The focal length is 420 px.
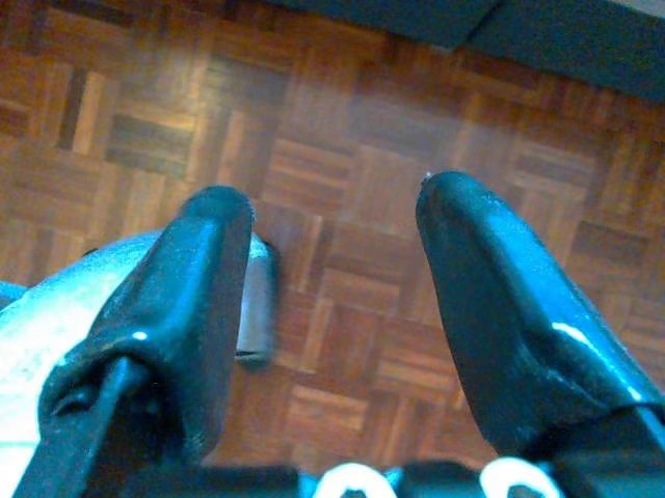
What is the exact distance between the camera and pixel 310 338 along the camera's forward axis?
2.353 ft

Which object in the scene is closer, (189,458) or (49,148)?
(189,458)

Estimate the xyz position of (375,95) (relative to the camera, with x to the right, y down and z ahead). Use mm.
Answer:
(75, -245, 686)

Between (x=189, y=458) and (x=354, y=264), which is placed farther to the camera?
(x=354, y=264)

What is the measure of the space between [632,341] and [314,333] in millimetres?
587

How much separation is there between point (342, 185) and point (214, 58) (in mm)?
292

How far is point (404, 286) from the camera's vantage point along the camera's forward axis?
716mm

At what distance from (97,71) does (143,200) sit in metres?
0.220

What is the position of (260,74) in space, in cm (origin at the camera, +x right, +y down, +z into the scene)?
(-11.5, -27.6, 67.5)

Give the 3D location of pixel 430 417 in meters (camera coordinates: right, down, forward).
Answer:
(0.180, 0.314, 0.741)

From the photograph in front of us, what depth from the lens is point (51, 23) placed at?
2.154 ft

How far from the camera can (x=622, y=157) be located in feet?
2.373

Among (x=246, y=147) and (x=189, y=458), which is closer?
(x=189, y=458)

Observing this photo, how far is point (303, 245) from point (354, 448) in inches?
14.93

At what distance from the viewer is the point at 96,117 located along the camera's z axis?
669 mm

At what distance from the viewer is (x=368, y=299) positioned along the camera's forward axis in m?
0.715

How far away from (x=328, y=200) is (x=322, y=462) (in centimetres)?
46.7

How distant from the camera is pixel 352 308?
71.5 centimetres

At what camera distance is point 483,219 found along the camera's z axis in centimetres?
7.0

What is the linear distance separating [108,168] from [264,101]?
0.910 ft

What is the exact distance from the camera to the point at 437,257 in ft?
0.288
